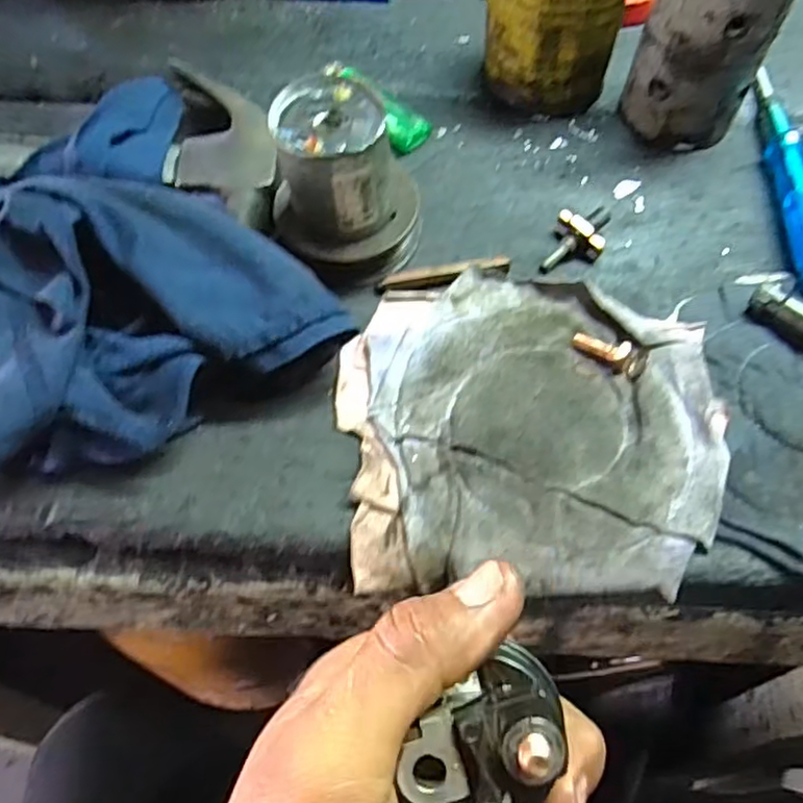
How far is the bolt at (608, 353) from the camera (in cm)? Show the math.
Edge pixels: (571, 341), (644, 365)
Actual size ≈ 3.5 cm
Size in the image = √((644 - 571)² + (365 - 341)²) = 77 px
Focal length ≈ 690 px
Depth = focal length × actual size / size in the image = 690 × 3.5 / 77 = 31.4 cm
